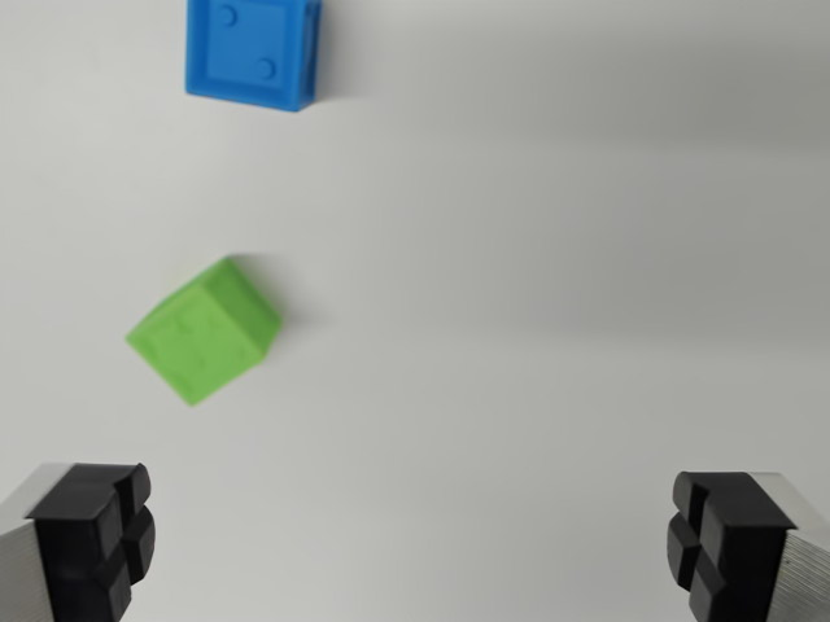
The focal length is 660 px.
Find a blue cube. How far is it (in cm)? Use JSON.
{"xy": [253, 51], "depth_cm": 30.9}
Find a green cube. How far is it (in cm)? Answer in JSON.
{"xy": [204, 329], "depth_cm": 35.8}
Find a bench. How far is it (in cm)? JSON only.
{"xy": [558, 298], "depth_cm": 40.7}
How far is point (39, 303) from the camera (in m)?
0.405
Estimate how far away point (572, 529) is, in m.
0.471
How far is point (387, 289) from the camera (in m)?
0.404
